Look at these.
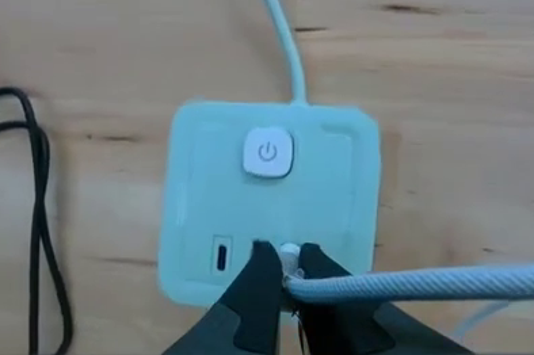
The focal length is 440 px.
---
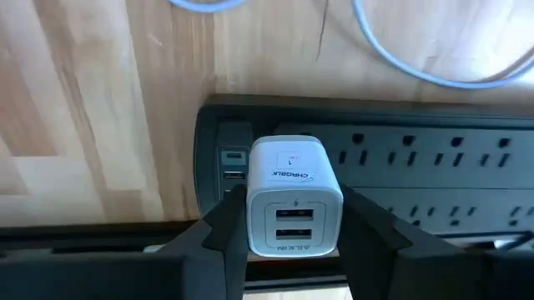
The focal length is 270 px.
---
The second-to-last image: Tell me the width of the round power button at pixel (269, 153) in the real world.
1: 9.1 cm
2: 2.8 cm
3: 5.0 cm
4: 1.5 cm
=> 4
